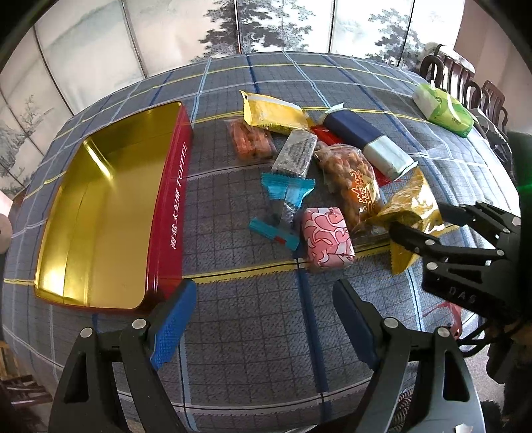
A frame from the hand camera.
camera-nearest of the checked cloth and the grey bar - The checked cloth.
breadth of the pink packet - 34mm.
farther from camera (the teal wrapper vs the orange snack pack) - The orange snack pack.
